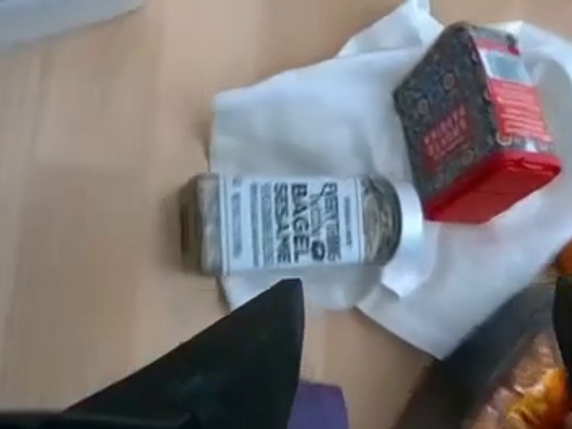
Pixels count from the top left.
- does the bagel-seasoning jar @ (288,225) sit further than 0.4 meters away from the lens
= No.
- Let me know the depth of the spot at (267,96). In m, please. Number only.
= 0.251
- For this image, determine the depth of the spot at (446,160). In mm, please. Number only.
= 253
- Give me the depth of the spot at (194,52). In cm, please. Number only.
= 27.2
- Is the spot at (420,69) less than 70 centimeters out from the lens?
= Yes.
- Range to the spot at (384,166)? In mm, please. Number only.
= 280
